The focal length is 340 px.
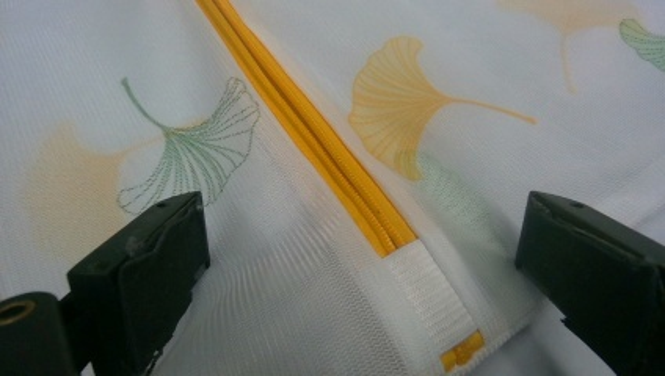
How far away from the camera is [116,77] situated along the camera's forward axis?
12.8 centimetres

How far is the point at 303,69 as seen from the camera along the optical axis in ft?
0.420

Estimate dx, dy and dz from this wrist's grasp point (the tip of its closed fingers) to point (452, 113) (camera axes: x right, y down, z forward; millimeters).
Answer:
(33, -33, 7)

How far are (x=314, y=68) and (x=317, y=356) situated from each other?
0.098 meters

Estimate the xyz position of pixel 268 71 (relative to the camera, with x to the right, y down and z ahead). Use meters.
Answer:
(-0.023, -0.043, 0.126)

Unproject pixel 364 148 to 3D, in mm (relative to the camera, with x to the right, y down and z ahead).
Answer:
(11, -13, 113)

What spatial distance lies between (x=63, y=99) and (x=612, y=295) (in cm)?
16.9

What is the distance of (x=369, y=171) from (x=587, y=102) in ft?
0.277

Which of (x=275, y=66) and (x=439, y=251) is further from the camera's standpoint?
(x=275, y=66)

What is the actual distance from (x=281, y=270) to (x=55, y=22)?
0.148m

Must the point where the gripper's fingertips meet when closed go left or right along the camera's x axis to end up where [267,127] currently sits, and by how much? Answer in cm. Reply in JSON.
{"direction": "left", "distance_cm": 3.1}

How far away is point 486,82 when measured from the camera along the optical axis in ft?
0.409

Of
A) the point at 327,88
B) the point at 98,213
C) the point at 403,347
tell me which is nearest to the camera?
the point at 403,347

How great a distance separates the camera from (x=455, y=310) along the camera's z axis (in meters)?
0.078

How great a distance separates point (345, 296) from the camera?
0.262 ft

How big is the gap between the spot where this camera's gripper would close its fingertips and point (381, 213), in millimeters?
24

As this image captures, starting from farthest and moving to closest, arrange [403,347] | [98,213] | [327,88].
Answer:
1. [327,88]
2. [98,213]
3. [403,347]

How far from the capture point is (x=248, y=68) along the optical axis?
0.126m

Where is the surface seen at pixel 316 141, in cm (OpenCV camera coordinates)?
(-0.5, -1.5, 11.3)

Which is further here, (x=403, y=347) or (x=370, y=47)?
(x=370, y=47)

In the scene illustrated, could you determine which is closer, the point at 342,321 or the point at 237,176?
the point at 342,321

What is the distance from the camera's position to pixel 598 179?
0.341 ft

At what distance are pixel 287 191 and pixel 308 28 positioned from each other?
80mm

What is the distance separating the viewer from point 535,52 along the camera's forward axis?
0.427ft

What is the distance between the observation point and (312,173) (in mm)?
100

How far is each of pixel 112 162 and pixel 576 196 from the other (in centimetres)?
14.4

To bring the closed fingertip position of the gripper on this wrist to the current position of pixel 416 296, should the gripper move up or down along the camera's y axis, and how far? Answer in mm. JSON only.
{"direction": "down", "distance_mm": 19}
